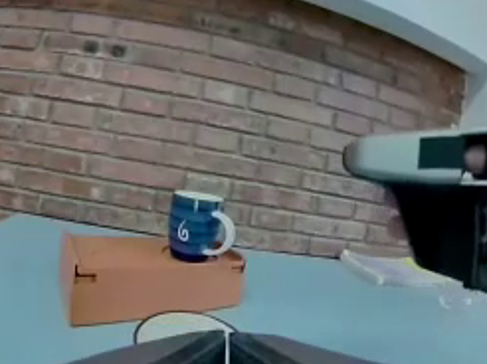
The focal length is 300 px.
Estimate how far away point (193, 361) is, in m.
0.084
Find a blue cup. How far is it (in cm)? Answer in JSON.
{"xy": [196, 220], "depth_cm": 38.9}
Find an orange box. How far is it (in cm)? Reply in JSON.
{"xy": [111, 275], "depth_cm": 32.2}
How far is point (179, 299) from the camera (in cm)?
37.8
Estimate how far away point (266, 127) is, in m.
0.742
